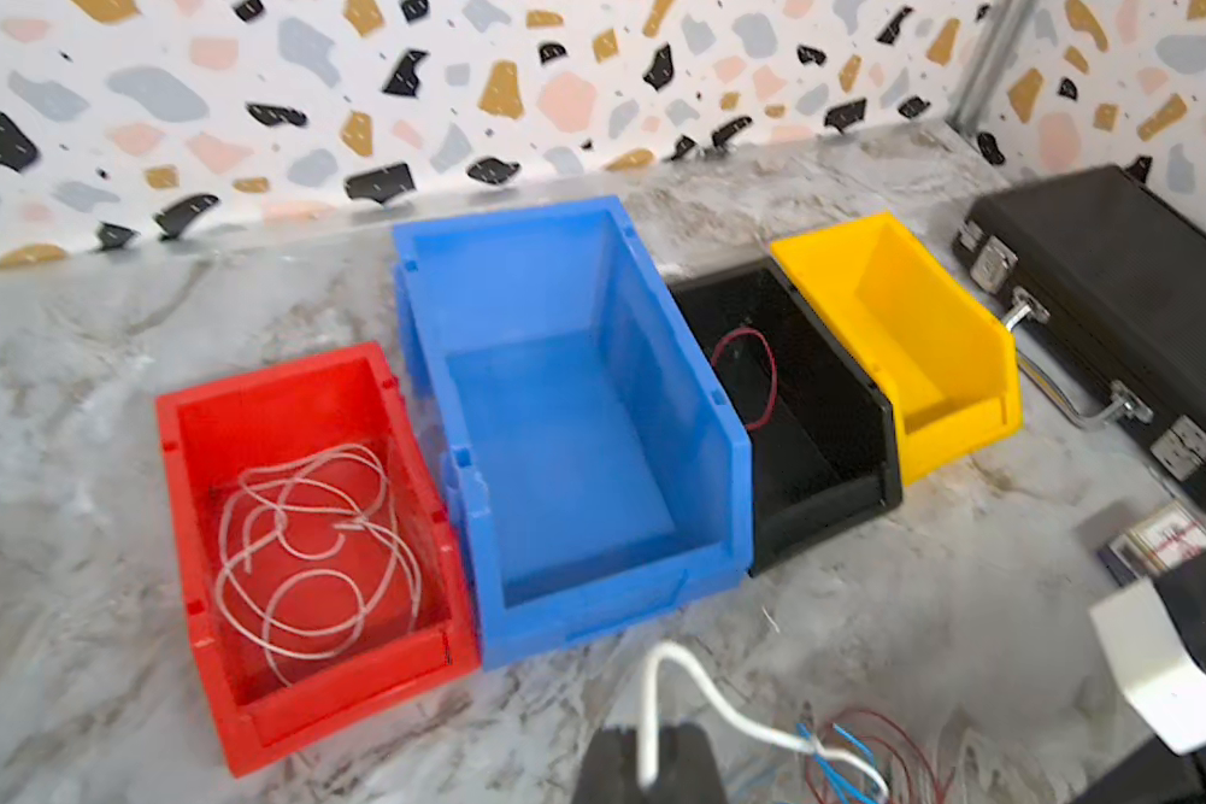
What's the z-distance of the black bin located at x=842, y=452 from the camera (m)? No need to be exact. Answer: 0.54
What's the z-distance of the yellow bin located at x=906, y=317 from the camera (m)? No need to be exact. Answer: 0.63
What's the z-distance of the blue bin located at x=593, y=463 from the camera (m)? No need to be exact. Answer: 0.53
the blue bin located at x=593, y=463 how wide
Give it in m. No need to be exact. Answer: 0.16
The yellow bin located at x=906, y=317 and the black bin located at x=842, y=452: distance (m)? No need to be exact. Answer: 0.14
I'm curious how long the blue bin located at x=593, y=463 is. Give it in m. No need to be exact. Answer: 0.24
